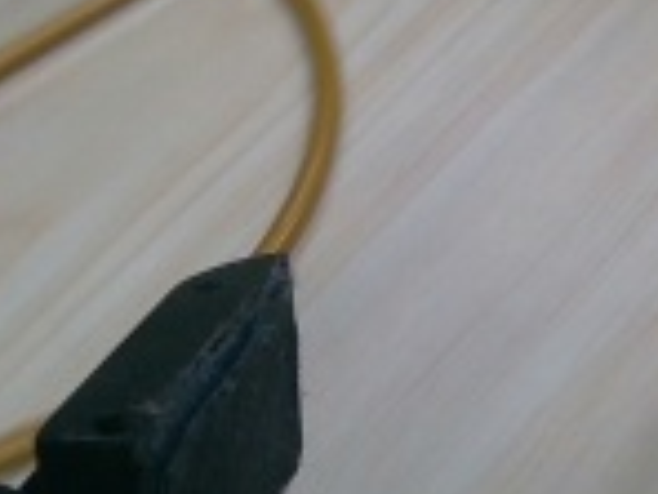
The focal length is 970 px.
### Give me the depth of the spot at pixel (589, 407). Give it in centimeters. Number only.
15.4

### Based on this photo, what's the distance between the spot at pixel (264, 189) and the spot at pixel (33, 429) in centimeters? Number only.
5.8

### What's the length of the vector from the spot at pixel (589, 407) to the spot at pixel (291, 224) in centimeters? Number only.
6.4

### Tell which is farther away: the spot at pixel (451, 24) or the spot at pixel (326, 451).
spot at pixel (451, 24)

